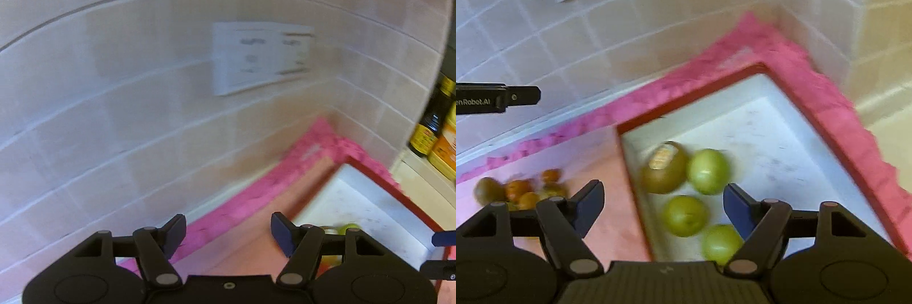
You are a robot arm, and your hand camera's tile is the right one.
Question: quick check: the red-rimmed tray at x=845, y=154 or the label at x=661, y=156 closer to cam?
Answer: the red-rimmed tray

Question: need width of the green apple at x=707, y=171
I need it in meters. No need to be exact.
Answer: 0.05 m

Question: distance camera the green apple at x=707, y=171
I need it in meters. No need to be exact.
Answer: 0.29 m

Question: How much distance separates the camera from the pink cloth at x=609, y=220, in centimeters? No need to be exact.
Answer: 33 cm

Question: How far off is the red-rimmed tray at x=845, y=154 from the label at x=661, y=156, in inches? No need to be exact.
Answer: 8 in

